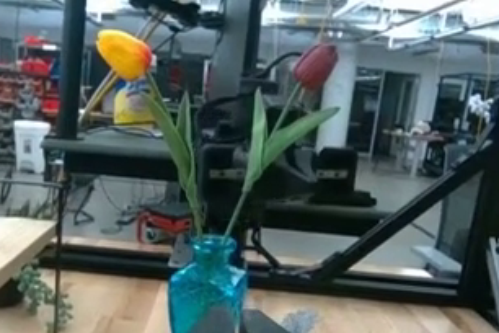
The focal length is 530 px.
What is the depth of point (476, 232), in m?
0.708
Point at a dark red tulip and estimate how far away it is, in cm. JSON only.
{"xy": [312, 69], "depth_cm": 57.2}
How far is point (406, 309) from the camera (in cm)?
72.0
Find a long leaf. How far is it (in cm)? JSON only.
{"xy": [287, 136], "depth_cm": 56.0}
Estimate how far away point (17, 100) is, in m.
3.751
